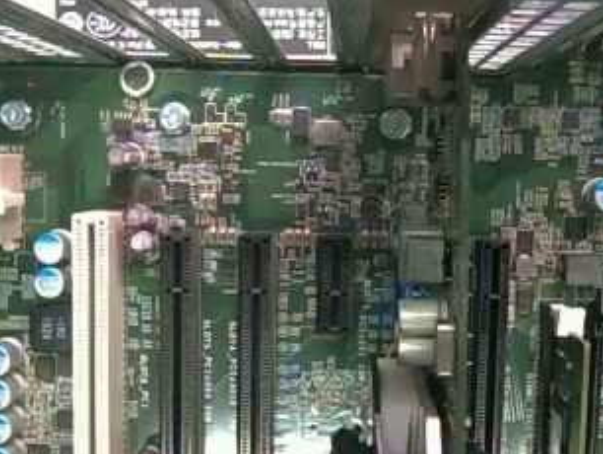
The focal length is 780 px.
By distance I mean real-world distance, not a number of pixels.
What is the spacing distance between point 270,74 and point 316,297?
0.197 ft

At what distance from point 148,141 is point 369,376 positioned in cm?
8.6

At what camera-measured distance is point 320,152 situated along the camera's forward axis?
0.679 ft

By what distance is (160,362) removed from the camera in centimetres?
21.3

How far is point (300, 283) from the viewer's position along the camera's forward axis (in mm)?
210

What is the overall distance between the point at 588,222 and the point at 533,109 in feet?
0.11

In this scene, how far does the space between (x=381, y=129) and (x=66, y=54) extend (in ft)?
0.26

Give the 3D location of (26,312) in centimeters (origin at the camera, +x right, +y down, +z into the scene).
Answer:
(-7.3, 2.3, 21.5)

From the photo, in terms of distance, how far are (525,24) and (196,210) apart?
0.11 metres

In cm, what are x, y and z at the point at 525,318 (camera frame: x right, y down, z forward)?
(6.1, 2.5, 20.6)

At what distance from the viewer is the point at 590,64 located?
19.9 cm

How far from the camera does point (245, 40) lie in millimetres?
166

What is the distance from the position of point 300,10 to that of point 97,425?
0.401ft

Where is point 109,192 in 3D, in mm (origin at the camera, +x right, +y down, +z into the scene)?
(-50, -9, 211)

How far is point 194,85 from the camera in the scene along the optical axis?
20.8 cm

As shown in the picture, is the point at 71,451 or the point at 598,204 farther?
the point at 71,451

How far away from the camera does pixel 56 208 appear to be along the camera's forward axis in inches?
8.34

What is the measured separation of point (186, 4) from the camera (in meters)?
0.14

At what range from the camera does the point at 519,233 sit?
0.20 metres
